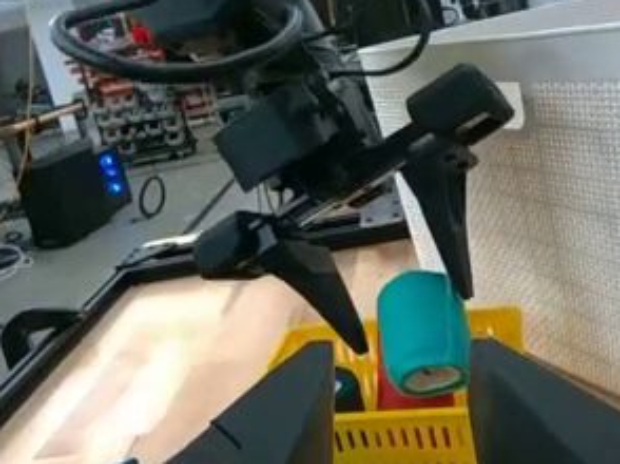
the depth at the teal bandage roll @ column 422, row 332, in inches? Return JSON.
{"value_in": 13.7}
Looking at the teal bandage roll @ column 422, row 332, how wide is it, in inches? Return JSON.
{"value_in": 1.9}
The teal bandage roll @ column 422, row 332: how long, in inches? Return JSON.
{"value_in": 2.7}
